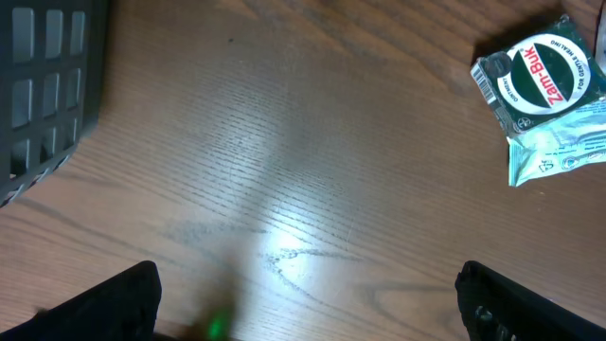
In the gripper's own frame, the small barcode's up/down displacement from the approach line is four centimetres up.
The horizontal offset in the image from the tool tip to the small barcode is thirteen centimetres to the right.
The fingertips would come level with the small barcode after a forward move of seventeen centimetres.
